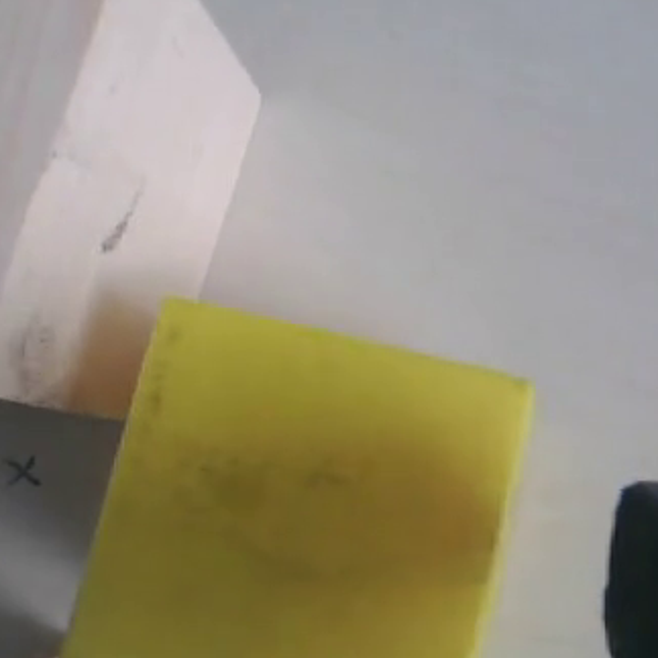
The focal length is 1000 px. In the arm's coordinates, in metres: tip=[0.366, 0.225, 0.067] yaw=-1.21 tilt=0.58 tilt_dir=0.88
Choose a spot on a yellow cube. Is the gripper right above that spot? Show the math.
Yellow cube: at (290, 583)
Going straight down, the gripper lands at: (308, 543)
Error right in the picture ≈ -0.002 m
Error up in the picture ≈ -0.006 m
Picture right, in the arm's axes = (cos(yaw), sin(yaw)) = (cos(-1.21), sin(-1.21)) = (0.353, -0.936)
Picture up, in the arm's axes = (-sin(yaw), cos(yaw)) = (0.936, 0.353)
Move = error right * picture right + error up * picture up = -0.002 * (0.353, -0.936) + (-0.006) * (0.936, 0.353) = (-0.006, 0.000) m
Target = tip + move = (0.366, 0.225) + (-0.006, 0.000) = (0.360, 0.225) m
Length of the move = sqrt((-0.006)^2 + 0.000^2) = 0.006 m
Lined up (within 0.02 m)? 0.006 < 0.02, so yes
